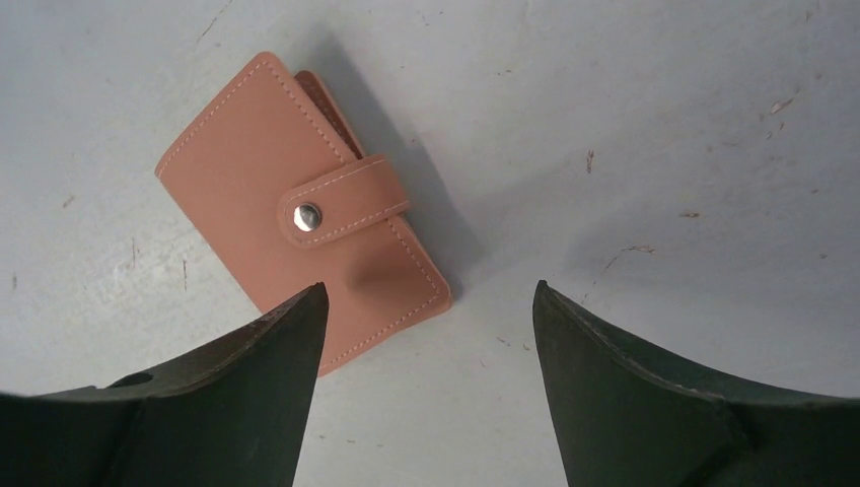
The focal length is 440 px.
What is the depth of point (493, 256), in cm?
16.6
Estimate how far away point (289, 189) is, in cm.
15.4
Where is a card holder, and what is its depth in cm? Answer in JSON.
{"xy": [294, 203], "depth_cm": 15.2}
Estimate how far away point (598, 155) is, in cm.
14.6
